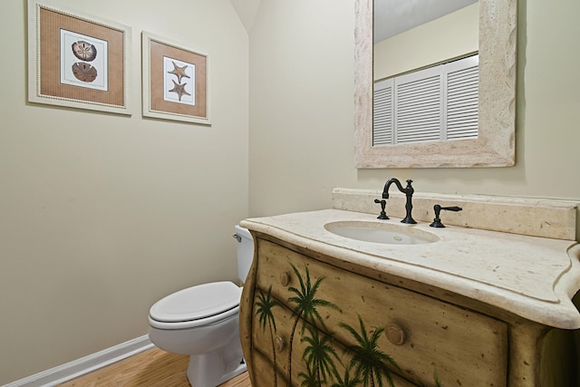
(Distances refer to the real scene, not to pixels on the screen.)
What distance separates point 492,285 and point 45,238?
185cm

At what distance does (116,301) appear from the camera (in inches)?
61.5

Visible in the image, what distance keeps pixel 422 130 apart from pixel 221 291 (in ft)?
4.46

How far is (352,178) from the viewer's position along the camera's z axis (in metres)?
1.36

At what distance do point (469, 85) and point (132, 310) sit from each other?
6.88ft

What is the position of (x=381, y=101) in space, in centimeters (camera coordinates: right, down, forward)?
(43, -44, 123)

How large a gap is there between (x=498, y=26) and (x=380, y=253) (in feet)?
2.96

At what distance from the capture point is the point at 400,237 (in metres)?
1.00

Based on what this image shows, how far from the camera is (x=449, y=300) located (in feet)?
1.61

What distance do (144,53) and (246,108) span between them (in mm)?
750

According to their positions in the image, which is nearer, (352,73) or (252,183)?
(352,73)

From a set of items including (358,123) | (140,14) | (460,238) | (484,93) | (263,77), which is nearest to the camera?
(460,238)

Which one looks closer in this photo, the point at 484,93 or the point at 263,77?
the point at 484,93

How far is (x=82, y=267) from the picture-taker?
1459 mm

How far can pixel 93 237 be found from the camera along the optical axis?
1.49 m

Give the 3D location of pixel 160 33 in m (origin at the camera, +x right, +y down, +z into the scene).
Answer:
(-0.82, -1.02, 1.66)

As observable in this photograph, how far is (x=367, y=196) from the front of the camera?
1.25m

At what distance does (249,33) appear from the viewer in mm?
2053

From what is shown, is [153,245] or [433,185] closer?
[433,185]

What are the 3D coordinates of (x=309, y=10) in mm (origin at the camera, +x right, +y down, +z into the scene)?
(116, -1094, 1560)

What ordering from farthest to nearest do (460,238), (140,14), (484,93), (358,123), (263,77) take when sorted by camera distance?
1. (263,77)
2. (140,14)
3. (358,123)
4. (484,93)
5. (460,238)

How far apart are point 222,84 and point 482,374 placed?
2.06 metres

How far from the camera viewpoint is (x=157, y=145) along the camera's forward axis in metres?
1.68
